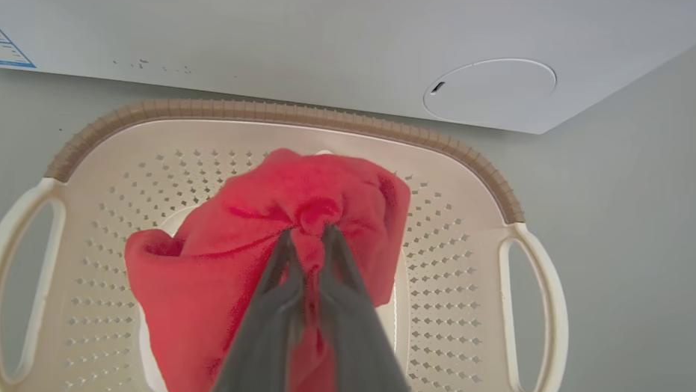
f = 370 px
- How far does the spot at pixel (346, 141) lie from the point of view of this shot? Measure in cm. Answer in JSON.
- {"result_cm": 26.0}
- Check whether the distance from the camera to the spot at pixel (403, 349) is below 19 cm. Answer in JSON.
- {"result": false}
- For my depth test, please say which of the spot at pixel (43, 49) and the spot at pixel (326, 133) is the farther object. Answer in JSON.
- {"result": "spot at pixel (43, 49)"}
